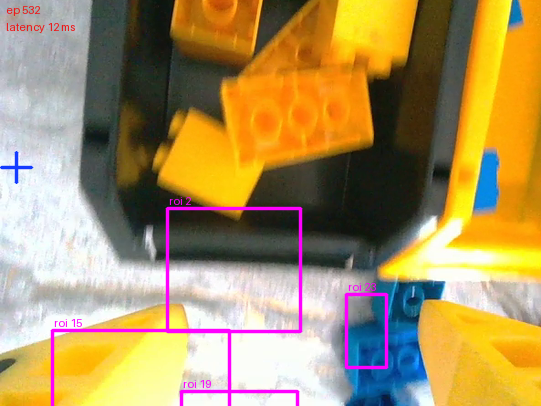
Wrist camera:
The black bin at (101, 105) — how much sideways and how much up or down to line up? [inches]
left: 2.3 inches, then up: 1.9 inches
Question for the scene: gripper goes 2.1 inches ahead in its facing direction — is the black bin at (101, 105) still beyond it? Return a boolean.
false
